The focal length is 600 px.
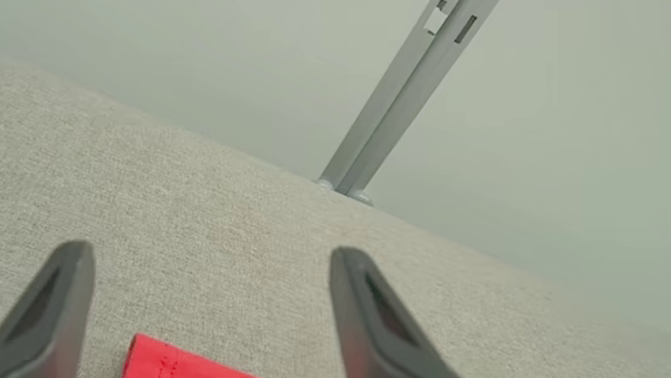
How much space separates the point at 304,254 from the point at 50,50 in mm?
416

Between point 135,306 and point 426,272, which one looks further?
point 426,272

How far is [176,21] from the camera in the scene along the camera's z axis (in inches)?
24.15

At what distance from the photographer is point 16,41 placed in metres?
0.583

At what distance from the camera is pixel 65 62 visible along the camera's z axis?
607mm

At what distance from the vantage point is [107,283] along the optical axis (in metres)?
0.244

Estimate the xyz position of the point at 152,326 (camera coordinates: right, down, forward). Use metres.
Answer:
(-0.076, 0.058, 0.239)

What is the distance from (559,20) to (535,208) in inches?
9.33

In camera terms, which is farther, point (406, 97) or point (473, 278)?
point (406, 97)

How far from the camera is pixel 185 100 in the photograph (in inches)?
26.07

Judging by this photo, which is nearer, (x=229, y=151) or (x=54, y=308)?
(x=54, y=308)

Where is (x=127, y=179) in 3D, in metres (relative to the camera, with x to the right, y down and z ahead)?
(-0.114, -0.006, 0.319)

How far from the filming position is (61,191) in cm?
27.9

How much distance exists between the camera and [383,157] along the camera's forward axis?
2.519 ft

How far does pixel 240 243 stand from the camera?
32.5cm

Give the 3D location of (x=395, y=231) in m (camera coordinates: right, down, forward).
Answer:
(0.042, 0.032, 0.449)

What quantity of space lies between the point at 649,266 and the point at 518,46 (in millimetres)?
387

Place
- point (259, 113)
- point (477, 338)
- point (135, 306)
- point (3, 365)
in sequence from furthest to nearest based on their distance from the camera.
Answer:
point (259, 113)
point (477, 338)
point (135, 306)
point (3, 365)

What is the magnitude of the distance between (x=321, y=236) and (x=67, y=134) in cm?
16.7

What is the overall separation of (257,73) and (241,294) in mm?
419

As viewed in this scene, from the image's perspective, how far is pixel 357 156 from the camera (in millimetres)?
759

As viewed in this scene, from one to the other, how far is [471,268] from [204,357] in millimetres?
281

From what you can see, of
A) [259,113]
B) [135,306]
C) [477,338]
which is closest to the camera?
[135,306]
